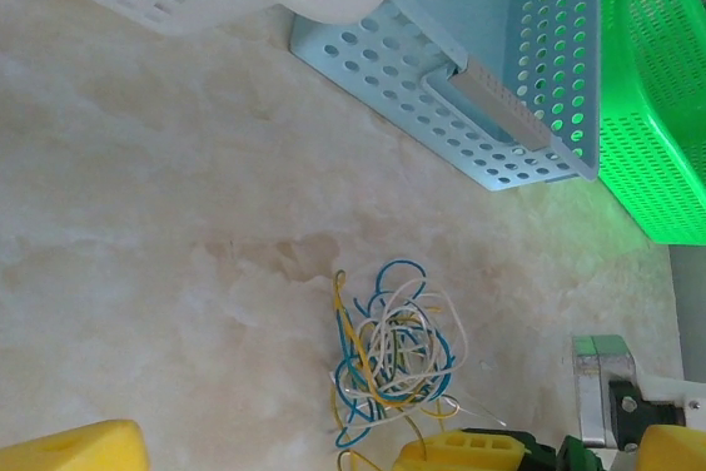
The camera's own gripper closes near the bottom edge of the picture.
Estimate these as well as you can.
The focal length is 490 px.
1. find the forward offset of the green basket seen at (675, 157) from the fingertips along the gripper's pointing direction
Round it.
35 cm
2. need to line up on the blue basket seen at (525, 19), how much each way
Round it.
12 cm to the right / 8 cm up
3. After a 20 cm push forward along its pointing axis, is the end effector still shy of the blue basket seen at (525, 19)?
yes
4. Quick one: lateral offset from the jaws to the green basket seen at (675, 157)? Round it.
24 cm to the right
